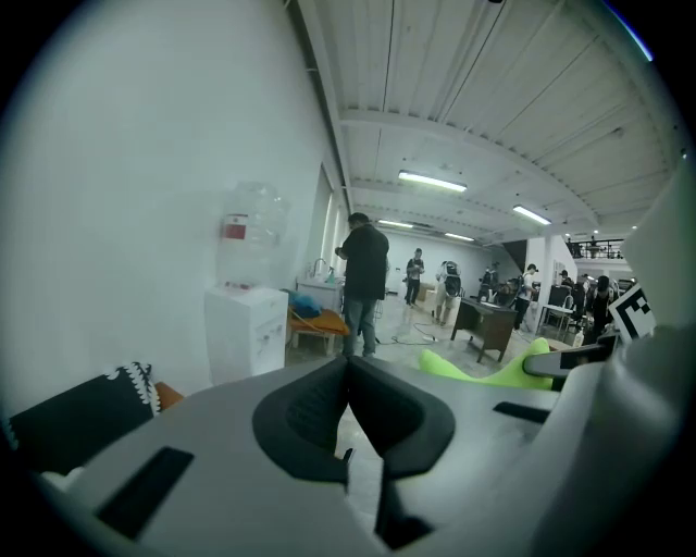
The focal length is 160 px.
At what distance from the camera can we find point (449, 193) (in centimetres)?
338.8

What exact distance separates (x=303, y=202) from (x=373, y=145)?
5.850 feet

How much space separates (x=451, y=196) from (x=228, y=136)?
455.1cm

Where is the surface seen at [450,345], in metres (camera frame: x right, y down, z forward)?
(1.733, 1.191, 2.355)

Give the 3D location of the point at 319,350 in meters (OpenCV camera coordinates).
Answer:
(-0.320, 0.915, 1.844)

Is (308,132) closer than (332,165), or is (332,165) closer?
(308,132)

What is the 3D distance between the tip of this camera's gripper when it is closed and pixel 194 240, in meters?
0.778

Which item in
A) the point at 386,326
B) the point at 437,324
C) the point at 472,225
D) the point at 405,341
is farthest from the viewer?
the point at 472,225

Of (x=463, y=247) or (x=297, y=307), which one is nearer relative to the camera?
(x=297, y=307)

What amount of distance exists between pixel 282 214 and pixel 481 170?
3.429 m

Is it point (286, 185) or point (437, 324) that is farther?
point (437, 324)

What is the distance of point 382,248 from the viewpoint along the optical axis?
59.95 inches

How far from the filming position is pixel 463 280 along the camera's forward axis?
5072 mm

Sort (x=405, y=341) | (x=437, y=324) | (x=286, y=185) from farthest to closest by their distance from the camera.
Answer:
(x=437, y=324), (x=405, y=341), (x=286, y=185)

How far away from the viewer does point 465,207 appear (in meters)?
3.530

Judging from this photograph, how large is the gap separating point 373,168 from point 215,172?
3273mm

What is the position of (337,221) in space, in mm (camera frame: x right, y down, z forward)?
(-220, -1351, 4147)

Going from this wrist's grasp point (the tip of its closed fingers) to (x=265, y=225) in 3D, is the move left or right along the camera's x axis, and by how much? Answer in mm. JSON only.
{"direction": "left", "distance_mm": 363}

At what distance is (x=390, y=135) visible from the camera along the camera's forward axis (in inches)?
79.07

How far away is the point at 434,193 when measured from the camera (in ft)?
11.605

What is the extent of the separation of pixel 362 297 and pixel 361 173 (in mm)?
3106

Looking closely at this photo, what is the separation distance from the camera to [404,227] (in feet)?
17.048

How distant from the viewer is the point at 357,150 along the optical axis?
2542mm

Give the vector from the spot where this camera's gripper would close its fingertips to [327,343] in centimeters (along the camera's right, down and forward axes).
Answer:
(-22.0, 75.0, 171.1)

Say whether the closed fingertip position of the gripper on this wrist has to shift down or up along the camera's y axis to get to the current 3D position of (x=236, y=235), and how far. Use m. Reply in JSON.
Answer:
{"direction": "up", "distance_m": 0.210}

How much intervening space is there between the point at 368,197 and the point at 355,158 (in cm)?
171.9

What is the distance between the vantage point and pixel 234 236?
59.8 centimetres
